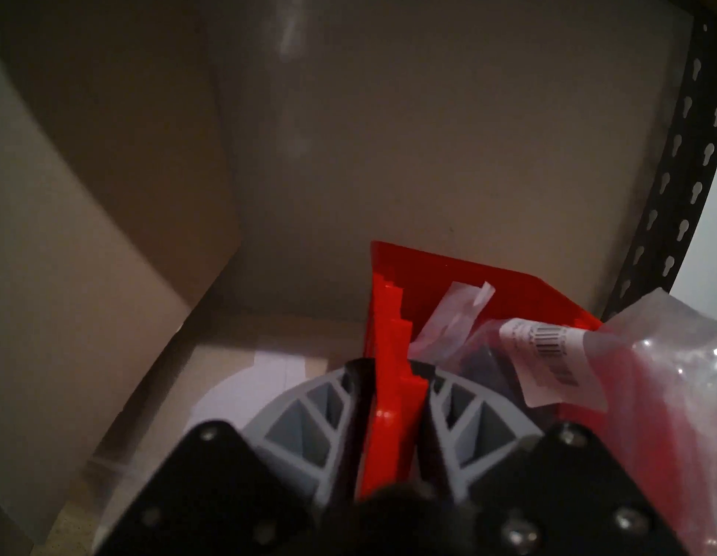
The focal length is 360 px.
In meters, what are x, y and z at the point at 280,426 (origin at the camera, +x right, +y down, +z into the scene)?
(-0.019, 0.036, 0.087)

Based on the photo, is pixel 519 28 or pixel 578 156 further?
pixel 578 156

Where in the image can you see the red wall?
[388, 313]

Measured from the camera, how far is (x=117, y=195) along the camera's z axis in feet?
0.437

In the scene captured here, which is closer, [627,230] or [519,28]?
[519,28]

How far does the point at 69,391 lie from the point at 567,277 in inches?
15.45

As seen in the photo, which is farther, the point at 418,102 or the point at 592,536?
the point at 418,102

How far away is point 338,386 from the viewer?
10.2cm

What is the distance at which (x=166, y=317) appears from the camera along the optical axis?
15.7 cm

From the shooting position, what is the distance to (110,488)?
0.401ft

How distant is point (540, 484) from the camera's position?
0.061 metres

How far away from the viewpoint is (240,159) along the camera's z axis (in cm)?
30.0

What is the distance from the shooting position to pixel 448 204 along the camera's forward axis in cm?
31.8

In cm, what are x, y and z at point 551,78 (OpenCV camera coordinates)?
(16.2, -16.9, 27.1)

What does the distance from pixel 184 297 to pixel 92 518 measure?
101mm

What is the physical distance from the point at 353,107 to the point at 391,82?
36 mm

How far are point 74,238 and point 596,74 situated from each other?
0.375 metres

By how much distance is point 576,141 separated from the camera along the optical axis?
11.55 inches
